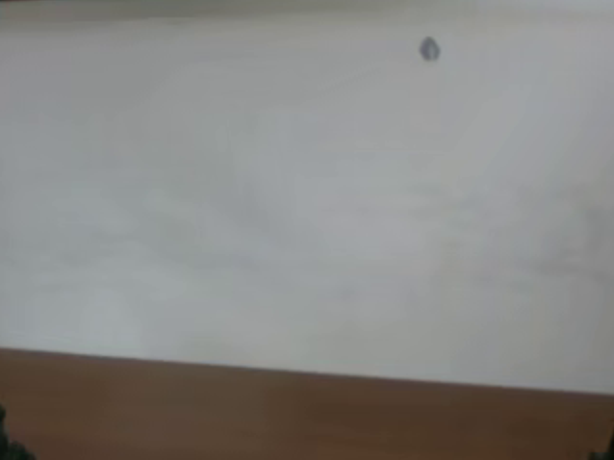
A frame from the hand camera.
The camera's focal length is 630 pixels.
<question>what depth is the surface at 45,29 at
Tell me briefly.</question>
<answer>Close to 24.2 in.</answer>
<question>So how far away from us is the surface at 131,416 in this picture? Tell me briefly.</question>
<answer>Estimated at 24.0 in.</answer>
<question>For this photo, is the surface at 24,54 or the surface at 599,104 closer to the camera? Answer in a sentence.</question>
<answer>The surface at 599,104 is the nearer one.</answer>
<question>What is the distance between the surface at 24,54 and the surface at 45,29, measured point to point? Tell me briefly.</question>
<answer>Just about 1.4 in.</answer>
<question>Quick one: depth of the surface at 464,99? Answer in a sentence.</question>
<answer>Its depth is about 22.0 in.</answer>
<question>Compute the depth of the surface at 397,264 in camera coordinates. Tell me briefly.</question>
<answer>Somewhere near 24.4 in.</answer>
